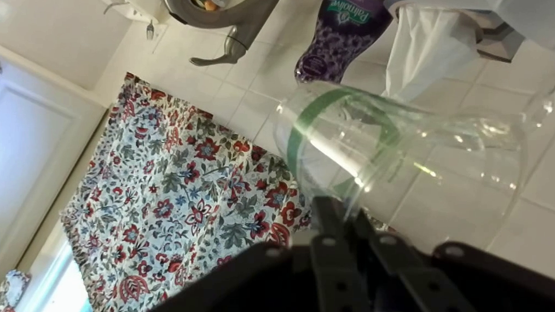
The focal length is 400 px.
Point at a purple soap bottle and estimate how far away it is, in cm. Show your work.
Pixel: (346, 29)
Edge pixels: (316, 18), (366, 49)
Span in pixels = sqrt((366 - 316)^2 + (49 - 18)^2) = 59 px
Physical span: about 8.7 cm
Distance = focal length * physical span / span in pixels = 400 * 8.7 / 59 = 59.0 cm
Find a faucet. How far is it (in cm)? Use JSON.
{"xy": [243, 11], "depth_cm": 83.9}
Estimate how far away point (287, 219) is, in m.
0.48
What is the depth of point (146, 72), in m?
1.49
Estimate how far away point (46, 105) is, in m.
1.43
